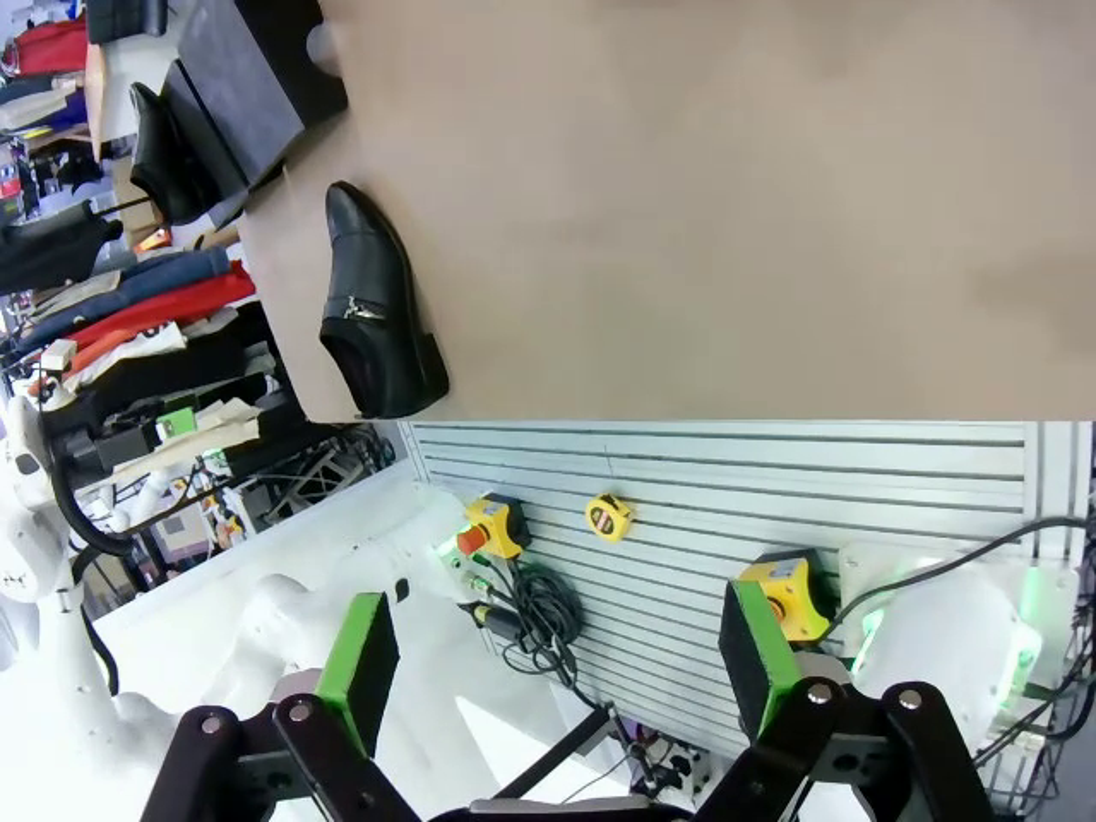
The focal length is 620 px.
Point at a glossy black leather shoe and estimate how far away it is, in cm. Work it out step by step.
Position in the image: (389, 363)
Opposite edges: (323, 315), (413, 285)
Size in the image = √((413 - 323)² + (315 - 285)²) = 95 px
Actual size ≈ 10.2 cm
Depth = focal length · actual size / size in the image = 620 · 10.2 / 95 = 66.6 cm
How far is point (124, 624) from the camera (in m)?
1.561
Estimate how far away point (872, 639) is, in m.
0.489
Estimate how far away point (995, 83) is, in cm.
21.7
